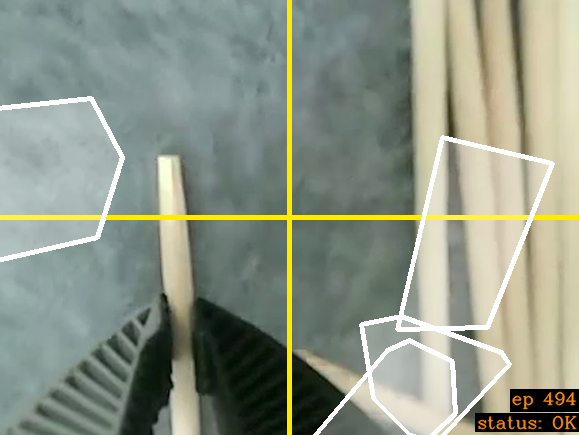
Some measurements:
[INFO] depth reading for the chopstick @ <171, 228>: 11.4 cm
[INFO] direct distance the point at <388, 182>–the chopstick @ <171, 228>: 4.3 cm
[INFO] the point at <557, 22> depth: 12.0 cm
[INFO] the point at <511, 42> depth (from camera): 12.0 cm
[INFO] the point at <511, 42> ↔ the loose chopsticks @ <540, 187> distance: 2.9 cm
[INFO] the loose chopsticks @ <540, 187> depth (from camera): 12.6 cm
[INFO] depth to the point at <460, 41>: 11.7 cm
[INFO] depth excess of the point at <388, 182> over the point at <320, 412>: 2.6 cm
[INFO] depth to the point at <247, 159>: 11.5 cm
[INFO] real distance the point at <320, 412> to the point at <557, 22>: 8.3 cm
